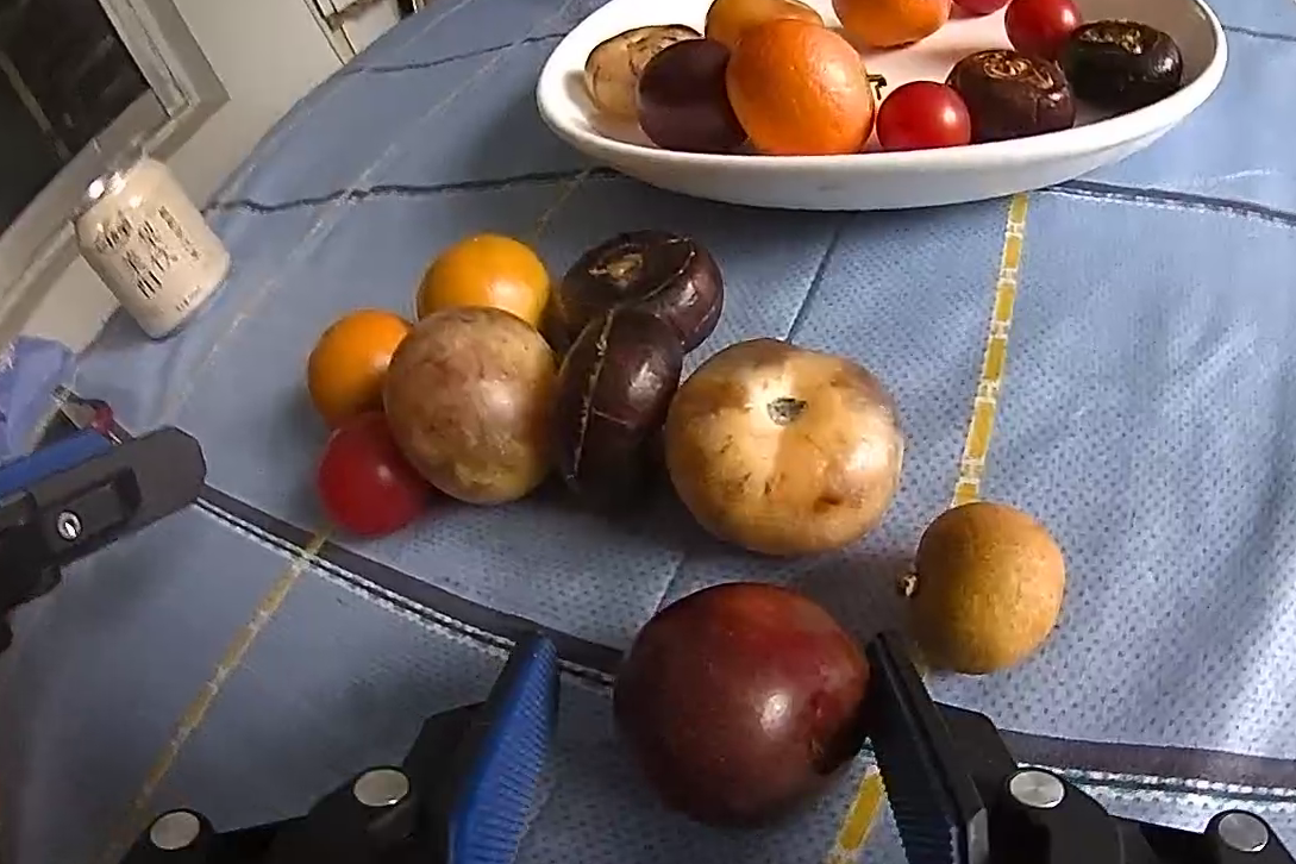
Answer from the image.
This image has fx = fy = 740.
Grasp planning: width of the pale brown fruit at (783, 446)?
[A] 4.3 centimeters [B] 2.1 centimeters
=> [A] 4.3 centimeters
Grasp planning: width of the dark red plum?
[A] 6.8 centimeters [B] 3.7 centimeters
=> [B] 3.7 centimeters
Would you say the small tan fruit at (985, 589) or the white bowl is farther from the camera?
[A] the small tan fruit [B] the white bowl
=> [B] the white bowl
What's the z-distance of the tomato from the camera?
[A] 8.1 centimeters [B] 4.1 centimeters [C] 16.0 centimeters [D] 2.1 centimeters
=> [C] 16.0 centimeters
